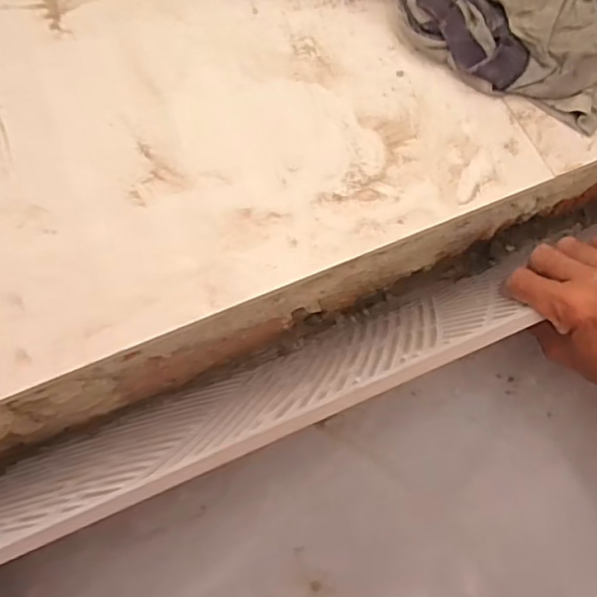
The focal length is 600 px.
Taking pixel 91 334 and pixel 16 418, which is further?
pixel 16 418

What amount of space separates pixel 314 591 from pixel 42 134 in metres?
0.38

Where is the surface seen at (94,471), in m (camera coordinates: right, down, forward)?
(-0.132, 0.113, 0.433)

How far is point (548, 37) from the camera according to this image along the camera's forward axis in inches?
16.49

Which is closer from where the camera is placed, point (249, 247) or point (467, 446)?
point (249, 247)

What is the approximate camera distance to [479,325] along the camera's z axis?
1.344 feet

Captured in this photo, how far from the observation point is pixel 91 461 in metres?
0.45

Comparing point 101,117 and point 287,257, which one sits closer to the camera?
point 287,257

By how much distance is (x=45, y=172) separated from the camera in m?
0.43

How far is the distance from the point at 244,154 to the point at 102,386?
0.19m

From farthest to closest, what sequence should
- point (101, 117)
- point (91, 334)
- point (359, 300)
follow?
point (359, 300), point (101, 117), point (91, 334)

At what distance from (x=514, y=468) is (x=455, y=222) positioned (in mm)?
198

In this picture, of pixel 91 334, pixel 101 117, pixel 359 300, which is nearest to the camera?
pixel 91 334

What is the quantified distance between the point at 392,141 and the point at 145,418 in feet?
0.94

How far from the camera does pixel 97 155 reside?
0.43 meters

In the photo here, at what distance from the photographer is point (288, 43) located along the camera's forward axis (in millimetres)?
456

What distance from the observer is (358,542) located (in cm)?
46.4

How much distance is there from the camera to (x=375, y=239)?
15.44 inches

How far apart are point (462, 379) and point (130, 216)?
28.9 cm

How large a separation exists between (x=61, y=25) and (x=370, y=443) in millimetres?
408

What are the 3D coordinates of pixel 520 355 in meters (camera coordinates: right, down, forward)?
(0.194, 0.049, 0.504)

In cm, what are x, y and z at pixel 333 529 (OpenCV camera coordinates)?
(2.9, 17.3, 46.8)

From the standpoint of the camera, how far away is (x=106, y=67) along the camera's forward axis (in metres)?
0.46
